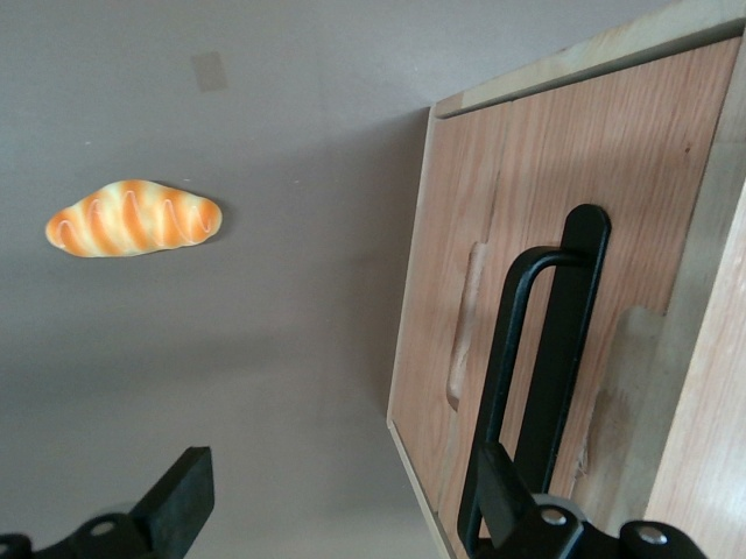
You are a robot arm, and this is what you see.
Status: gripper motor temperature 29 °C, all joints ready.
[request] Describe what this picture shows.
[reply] A black two-fingered gripper is above a grey surface with an orange and cream bread-like item on it, beside a light wooden box-like piece with a black handle.
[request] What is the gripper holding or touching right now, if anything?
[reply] One finger overlaps the end of the black handle in view, but nothing is clearly held between the fingers.
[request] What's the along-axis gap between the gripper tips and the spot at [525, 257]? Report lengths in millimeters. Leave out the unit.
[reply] 46
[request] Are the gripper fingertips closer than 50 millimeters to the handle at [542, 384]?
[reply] No
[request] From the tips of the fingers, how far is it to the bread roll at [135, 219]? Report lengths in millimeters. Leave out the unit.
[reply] 295
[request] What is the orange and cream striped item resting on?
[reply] A plain grey surface
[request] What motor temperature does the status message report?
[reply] 29 °C
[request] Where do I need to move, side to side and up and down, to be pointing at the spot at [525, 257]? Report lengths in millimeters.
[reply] right: 78, then up: 58
